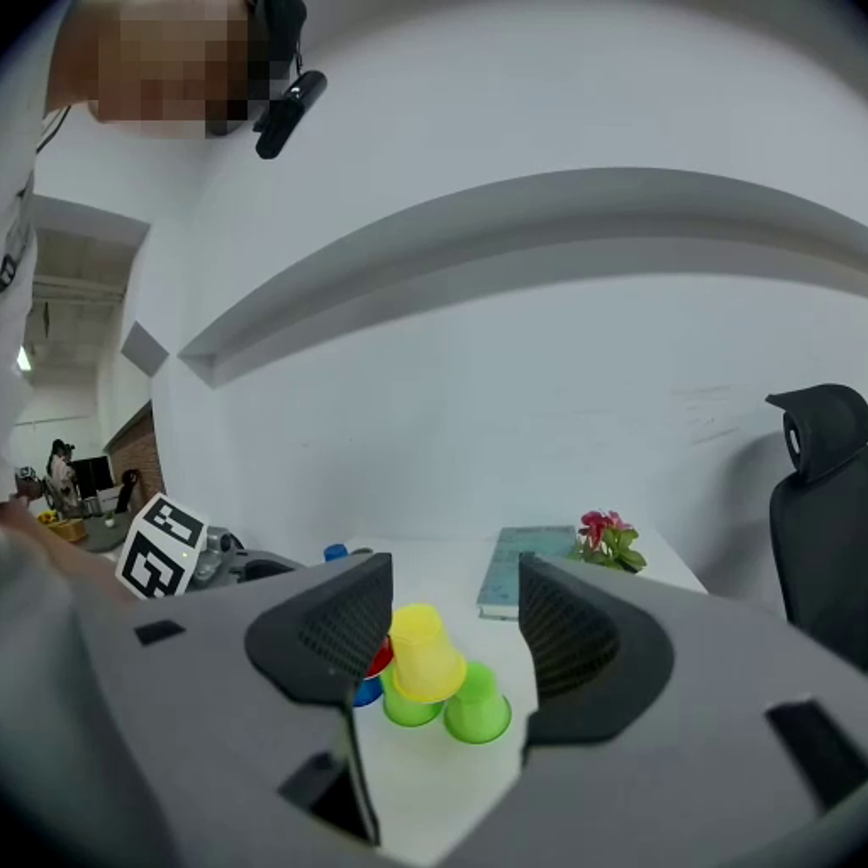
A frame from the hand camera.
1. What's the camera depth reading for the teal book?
About 35.7 cm.
